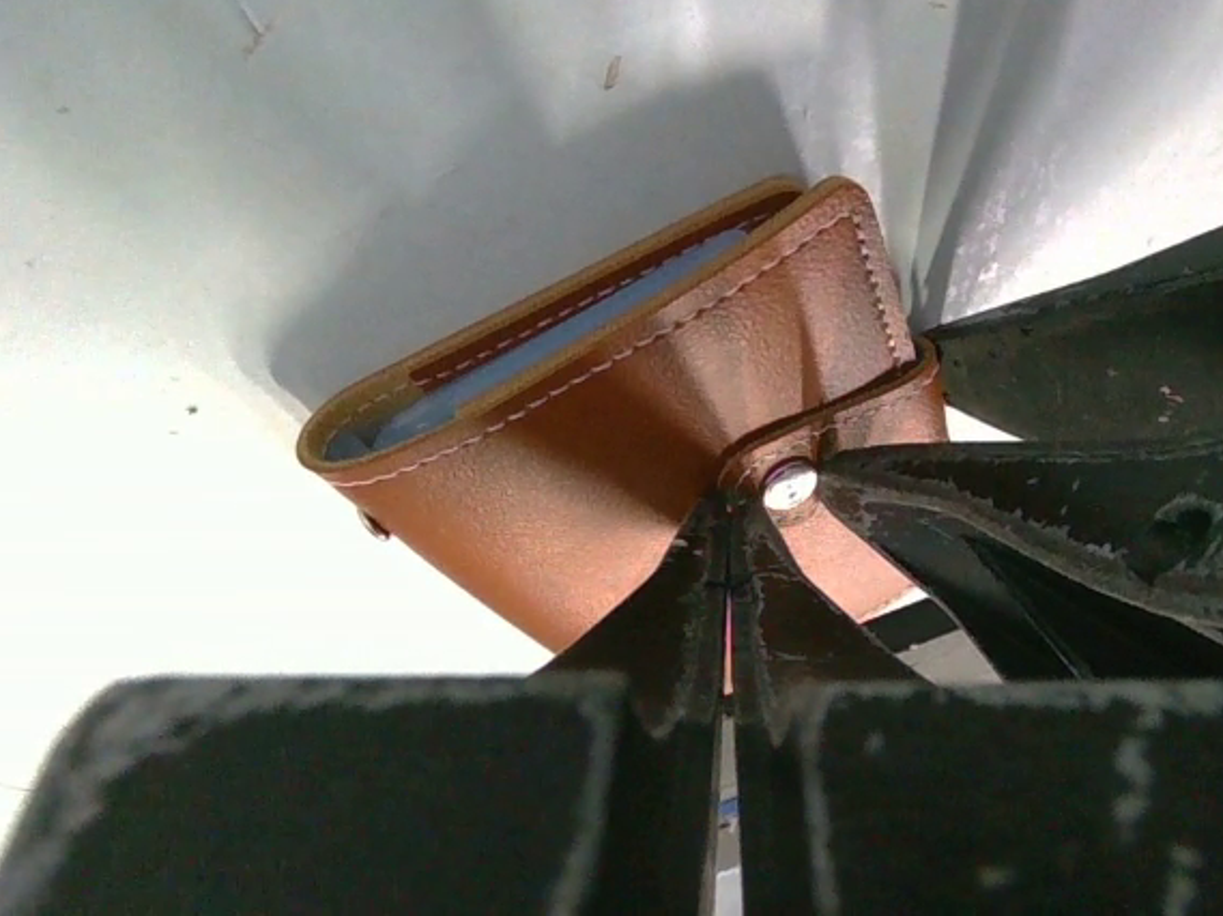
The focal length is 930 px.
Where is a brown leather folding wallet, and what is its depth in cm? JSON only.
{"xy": [718, 358], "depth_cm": 12.6}
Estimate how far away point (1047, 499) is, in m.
0.097
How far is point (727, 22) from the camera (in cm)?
10.5
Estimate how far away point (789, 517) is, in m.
0.151
